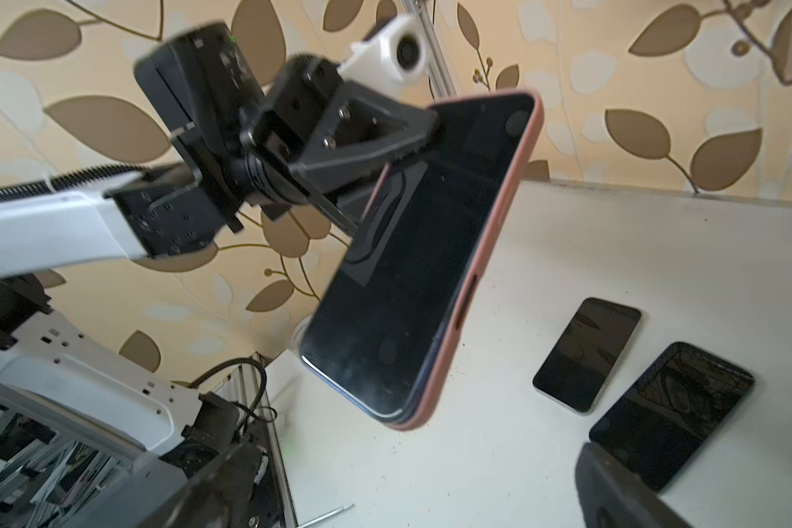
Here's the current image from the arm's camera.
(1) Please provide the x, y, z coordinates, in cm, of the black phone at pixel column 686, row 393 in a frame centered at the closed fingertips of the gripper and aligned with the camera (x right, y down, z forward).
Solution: 26.9, 5.5, 22.5
